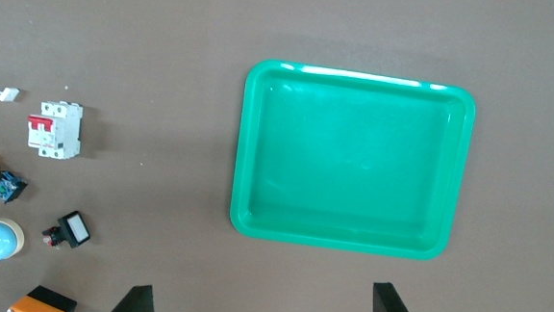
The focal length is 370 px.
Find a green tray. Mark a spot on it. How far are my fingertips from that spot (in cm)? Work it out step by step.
Where the fingertips would meet: at (263, 290), depth ≈ 16.4 cm
Green tray: at (350, 157), depth ≈ 56.9 cm
Forward = object depth − fingertip depth = 56.9 − 16.4 = 40.5 cm
Right of the fingertips ≈ 10.6 cm
Down from the fingertips ≈ -5.6 cm
Straight-line distance = √(forward² + right² + down²) = √(40.5² + 10.6² + (-5.6)²) = 42.2 cm
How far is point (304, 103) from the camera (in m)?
0.557
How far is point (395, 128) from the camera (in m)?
0.561
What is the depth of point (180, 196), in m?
0.580
